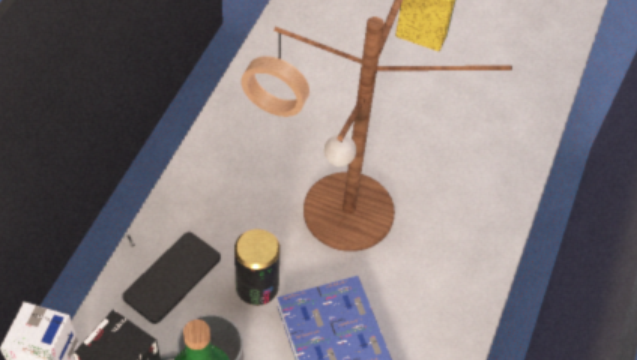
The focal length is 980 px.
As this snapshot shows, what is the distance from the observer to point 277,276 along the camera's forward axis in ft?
4.719

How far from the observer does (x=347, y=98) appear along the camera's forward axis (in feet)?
5.628

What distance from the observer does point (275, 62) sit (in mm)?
1341

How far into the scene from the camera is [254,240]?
1.402m

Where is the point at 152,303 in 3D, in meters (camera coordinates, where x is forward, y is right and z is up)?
(1.463, -0.249, -0.185)

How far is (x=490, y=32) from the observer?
71.70 inches

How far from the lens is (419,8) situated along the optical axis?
4.465 feet

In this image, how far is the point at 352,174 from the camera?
147.4 cm

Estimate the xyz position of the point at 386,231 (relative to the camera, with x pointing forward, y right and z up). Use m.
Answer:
(1.551, 0.108, -0.082)

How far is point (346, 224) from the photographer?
5.095ft

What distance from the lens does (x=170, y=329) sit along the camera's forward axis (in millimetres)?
1451

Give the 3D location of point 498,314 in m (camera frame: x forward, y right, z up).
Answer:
(1.493, 0.272, -0.204)
